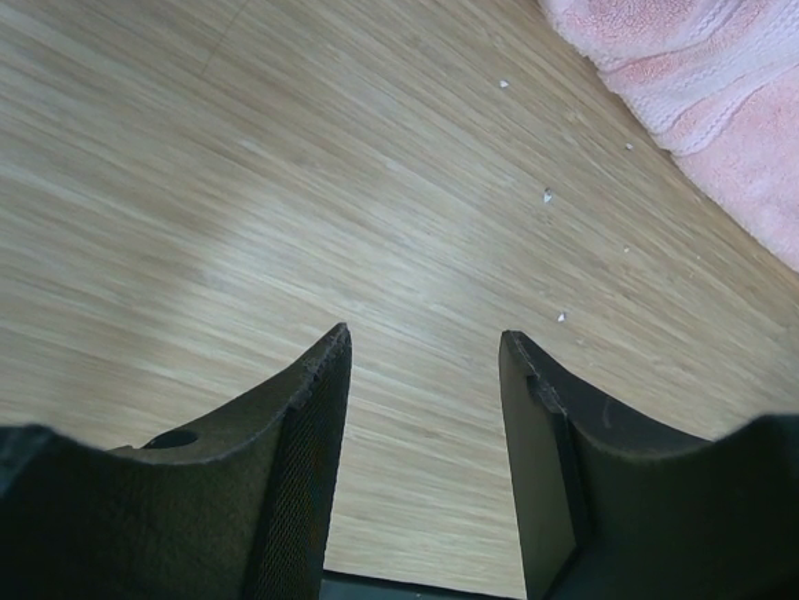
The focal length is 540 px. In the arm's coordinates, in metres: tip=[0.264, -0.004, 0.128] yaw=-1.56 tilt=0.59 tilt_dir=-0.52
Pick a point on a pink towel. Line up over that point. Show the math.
Pink towel: pixel (719, 25)
Spot straight below the gripper: (350, 222)
Gap right in the picture ≈ 0.162 m
Gap up in the picture ≈ 0.086 m
Picture right, in the arm's axes = (cos(yaw), sin(yaw)) = (cos(-1.56), sin(-1.56)) = (0.011, -1.000)
Picture up, in the arm's axes = (-sin(yaw), cos(yaw)) = (1.000, 0.011)
Move = gap right × picture right + gap up × picture up = 0.162 × (0.011, -1.000) + 0.086 × (1.000, 0.011) = (0.088, -0.161) m
Goal = tip + move = (0.264, -0.004) + (0.088, -0.161) = (0.352, -0.165) m
Distance to move = √(0.088² + (-0.161)²) = 0.183 m
Lined up to begin with (within 0.02 m)? 0.183 ≥ 0.02, so no
